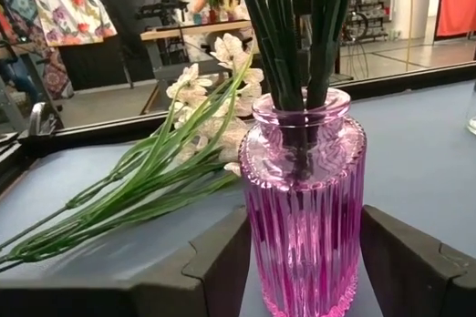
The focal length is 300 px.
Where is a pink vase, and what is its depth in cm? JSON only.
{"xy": [304, 176], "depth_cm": 8.6}
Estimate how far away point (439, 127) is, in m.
0.264
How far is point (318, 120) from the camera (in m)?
0.084
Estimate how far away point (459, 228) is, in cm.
15.4
